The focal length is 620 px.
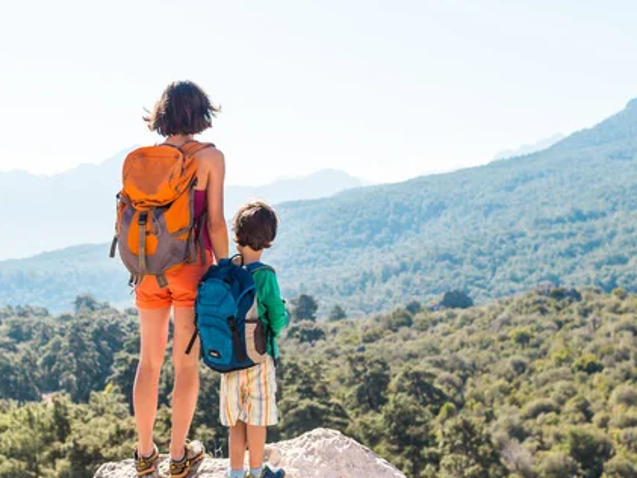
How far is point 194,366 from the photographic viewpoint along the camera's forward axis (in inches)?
136

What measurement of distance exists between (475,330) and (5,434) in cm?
3814

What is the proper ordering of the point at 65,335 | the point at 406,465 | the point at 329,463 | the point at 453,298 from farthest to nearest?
1. the point at 453,298
2. the point at 65,335
3. the point at 406,465
4. the point at 329,463

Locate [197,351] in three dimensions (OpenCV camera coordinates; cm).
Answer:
(-65, 61, 340)

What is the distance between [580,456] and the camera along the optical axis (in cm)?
2254

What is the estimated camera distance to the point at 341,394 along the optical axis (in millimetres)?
29829

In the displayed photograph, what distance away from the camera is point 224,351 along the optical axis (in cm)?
309

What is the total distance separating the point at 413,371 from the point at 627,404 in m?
9.89

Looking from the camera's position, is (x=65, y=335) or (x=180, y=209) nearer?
(x=180, y=209)

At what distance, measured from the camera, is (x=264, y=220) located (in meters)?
3.23

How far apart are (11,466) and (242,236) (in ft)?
48.0

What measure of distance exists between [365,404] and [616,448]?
1102 centimetres

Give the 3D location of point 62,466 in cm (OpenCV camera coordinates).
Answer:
(-539, 482, 1359)

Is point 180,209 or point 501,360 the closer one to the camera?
point 180,209

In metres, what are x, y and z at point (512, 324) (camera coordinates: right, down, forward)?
(15.23, 6.74, 47.36)

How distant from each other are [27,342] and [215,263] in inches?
2471

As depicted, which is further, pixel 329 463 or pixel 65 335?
pixel 65 335

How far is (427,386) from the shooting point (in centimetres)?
3033

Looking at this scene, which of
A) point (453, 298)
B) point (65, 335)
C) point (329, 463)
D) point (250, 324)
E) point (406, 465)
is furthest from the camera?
point (453, 298)

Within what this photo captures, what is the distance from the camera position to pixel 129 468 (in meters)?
4.09

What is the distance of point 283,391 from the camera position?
2603 cm

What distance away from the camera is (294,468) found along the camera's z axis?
4.34 metres

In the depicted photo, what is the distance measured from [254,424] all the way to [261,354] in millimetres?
393
